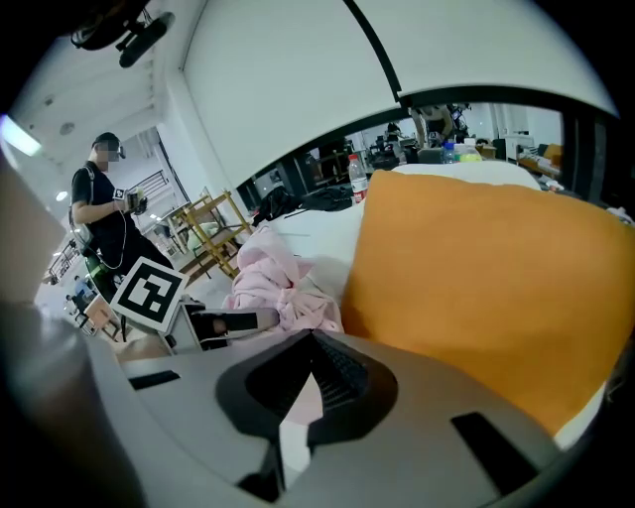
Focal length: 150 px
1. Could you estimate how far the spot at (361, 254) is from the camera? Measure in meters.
0.290 m
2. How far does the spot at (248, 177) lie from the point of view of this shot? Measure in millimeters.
1174 mm
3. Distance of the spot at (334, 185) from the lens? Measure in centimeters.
100.1 cm
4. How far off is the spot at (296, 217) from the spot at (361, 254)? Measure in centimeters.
67.8 cm
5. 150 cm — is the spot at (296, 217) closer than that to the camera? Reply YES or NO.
YES
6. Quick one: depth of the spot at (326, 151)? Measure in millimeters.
1319 mm
